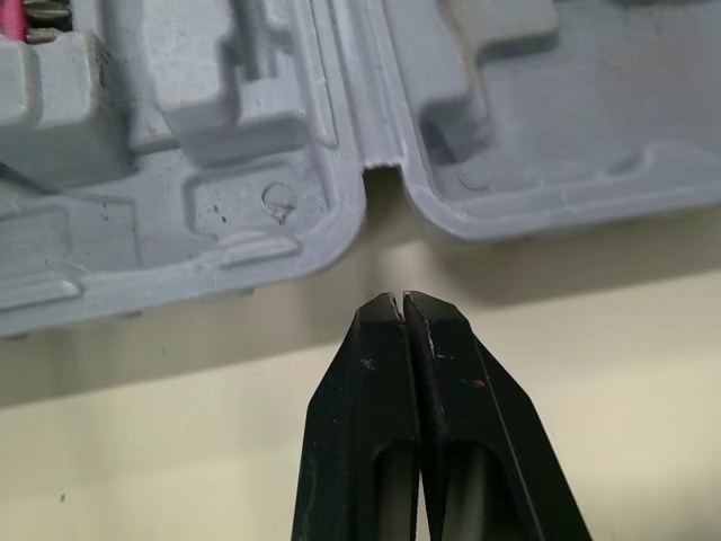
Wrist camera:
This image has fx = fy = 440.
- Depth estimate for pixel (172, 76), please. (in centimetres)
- approximately 10.2cm
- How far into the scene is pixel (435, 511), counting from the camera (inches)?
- approximately 2.5in
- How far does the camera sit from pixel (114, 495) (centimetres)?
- approximately 9.4cm
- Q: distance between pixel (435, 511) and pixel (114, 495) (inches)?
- approximately 2.9in
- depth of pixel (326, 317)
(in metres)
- approximately 0.100m
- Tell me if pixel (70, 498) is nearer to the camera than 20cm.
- yes
